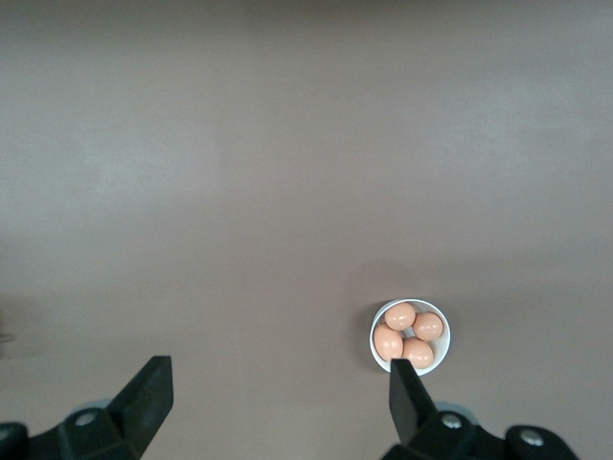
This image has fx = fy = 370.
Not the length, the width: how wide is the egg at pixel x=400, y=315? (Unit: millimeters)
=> 44 mm
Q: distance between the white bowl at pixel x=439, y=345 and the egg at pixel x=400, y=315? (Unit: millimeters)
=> 77 mm
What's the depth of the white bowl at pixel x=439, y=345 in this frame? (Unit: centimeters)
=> 54.6 cm
